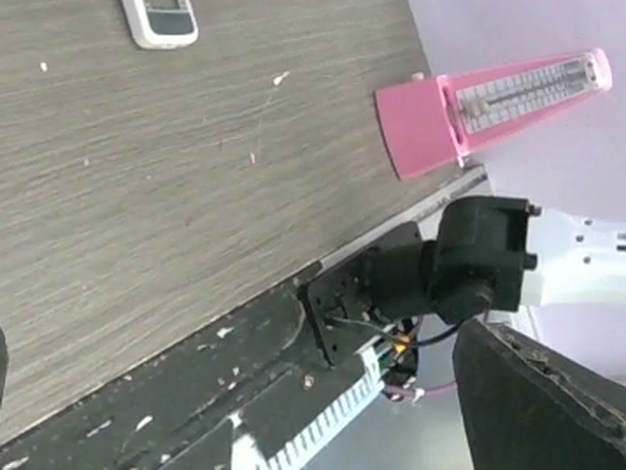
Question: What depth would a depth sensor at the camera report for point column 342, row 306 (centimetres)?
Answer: ~62.4 centimetres.

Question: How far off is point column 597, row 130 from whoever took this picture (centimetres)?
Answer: ~83.9 centimetres.

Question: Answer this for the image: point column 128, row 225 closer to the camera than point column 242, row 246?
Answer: Yes.

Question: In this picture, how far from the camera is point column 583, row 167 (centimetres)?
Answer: ~86.2 centimetres.

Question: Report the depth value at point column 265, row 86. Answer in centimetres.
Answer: ~61.4 centimetres.

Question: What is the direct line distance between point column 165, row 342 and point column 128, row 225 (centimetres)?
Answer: ~7.9 centimetres.

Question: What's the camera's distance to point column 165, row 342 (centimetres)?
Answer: ~48.0 centimetres.

